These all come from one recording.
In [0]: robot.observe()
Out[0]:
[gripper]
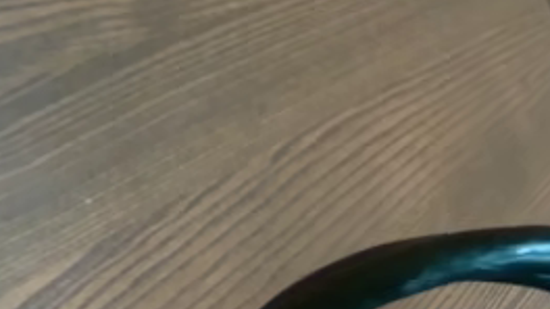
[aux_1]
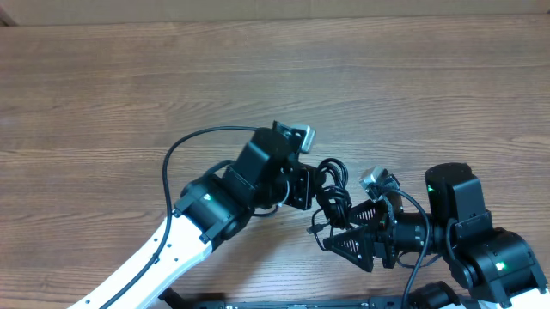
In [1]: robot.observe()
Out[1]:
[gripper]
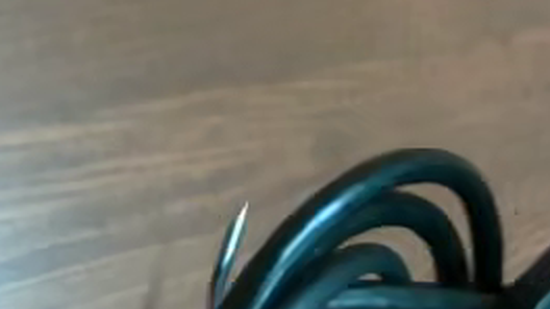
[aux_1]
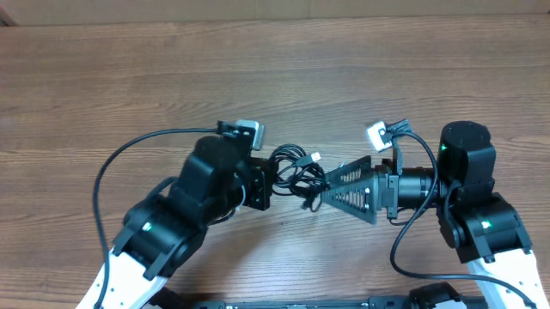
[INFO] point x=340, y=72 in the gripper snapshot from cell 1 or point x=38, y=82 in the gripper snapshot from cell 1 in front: point x=38, y=82 in the gripper snapshot from cell 1
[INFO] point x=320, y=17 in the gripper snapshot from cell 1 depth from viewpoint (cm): 55
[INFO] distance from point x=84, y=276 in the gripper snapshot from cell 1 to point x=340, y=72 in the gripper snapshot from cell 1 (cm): 27
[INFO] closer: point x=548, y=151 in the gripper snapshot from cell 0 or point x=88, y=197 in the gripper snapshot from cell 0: point x=88, y=197 in the gripper snapshot from cell 0
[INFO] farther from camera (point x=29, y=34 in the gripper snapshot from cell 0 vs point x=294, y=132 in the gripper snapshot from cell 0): point x=294, y=132 in the gripper snapshot from cell 0
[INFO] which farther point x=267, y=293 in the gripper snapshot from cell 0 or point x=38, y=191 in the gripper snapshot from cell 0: point x=267, y=293 in the gripper snapshot from cell 0
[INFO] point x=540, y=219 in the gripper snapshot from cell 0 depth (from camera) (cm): 67
